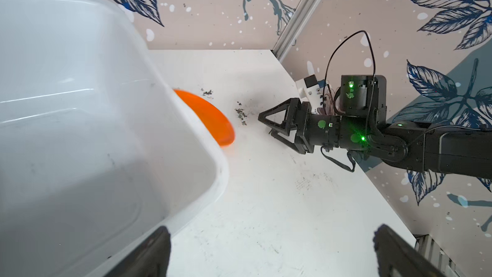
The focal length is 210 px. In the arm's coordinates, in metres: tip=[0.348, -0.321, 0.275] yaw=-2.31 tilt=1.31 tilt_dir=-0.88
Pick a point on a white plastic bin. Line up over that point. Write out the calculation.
White plastic bin: pixel (100, 160)
Going straight down, the gripper lands: below the image
Error right in the image ≈ -0.143 m
Error up in the image ≈ 0.146 m
Image right, in the arm's axes = (cos(yaw), sin(yaw)) = (cos(-2.31), sin(-2.31)) = (-0.674, -0.739)
Image up, in the arm's axes = (-sin(yaw), cos(yaw)) = (0.739, -0.674)
Move = error right × image right + error up × image up = -0.143 × (-0.674, -0.739) + 0.146 × (0.739, -0.674) = (0.204, 0.007) m
Goal = tip + move = (0.348, -0.321) + (0.204, 0.007) = (0.552, -0.314) m
Length of the move = √(0.204² + 0.007²) = 0.204 m
Lined up to begin with (within 0.02 m)? 0.204 ≥ 0.02, so no
